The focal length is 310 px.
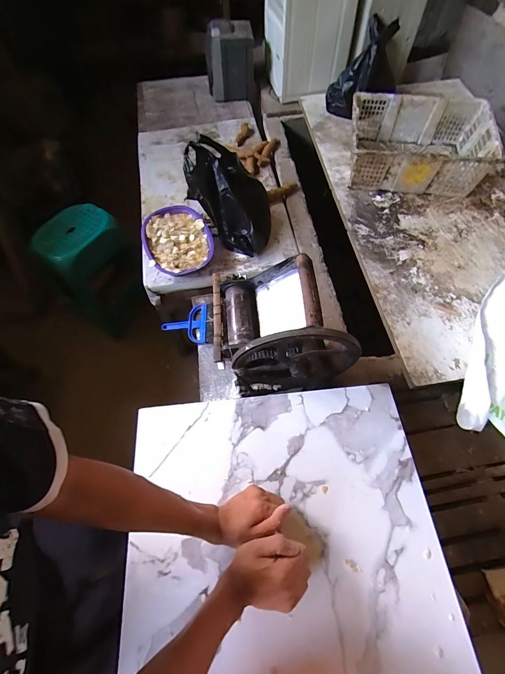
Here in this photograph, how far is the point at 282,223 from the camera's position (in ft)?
3.84

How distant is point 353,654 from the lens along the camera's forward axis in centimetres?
43.5

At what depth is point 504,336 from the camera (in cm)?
80.3

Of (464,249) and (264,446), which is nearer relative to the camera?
(264,446)

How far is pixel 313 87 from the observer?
1.48 metres

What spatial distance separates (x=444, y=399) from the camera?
3.183 ft

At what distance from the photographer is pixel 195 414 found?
0.60 metres

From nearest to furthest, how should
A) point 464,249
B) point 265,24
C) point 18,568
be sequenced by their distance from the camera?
point 18,568 < point 464,249 < point 265,24

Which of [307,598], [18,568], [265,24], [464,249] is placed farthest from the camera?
[265,24]

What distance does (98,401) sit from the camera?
1562 millimetres

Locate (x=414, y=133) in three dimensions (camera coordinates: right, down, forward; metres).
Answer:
(0.661, -0.829, 1.273)

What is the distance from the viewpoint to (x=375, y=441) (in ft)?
1.87

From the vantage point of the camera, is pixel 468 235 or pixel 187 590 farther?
pixel 468 235

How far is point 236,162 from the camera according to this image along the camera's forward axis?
3.174 ft

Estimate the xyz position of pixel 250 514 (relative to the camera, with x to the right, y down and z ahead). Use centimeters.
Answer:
(-0.3, 25.7, 45.4)

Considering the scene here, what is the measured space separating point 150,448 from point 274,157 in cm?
127.5

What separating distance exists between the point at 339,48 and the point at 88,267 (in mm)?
1479

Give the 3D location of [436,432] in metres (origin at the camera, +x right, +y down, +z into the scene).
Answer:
(0.555, 0.288, 0.941)

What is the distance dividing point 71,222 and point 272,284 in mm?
1028

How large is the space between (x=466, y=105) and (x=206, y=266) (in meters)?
1.18

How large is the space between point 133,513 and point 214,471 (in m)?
0.18

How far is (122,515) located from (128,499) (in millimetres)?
21

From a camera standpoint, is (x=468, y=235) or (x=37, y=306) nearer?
(x=468, y=235)
